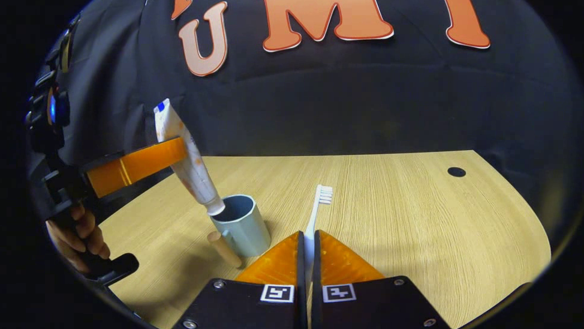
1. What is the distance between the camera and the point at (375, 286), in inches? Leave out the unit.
2.5
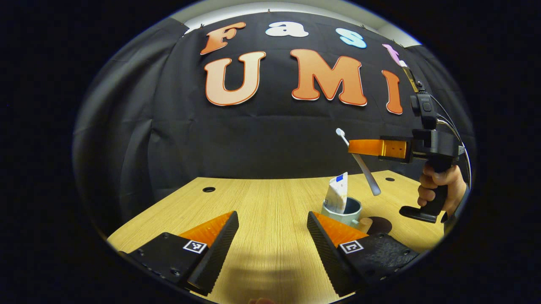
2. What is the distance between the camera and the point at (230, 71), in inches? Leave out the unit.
20.7
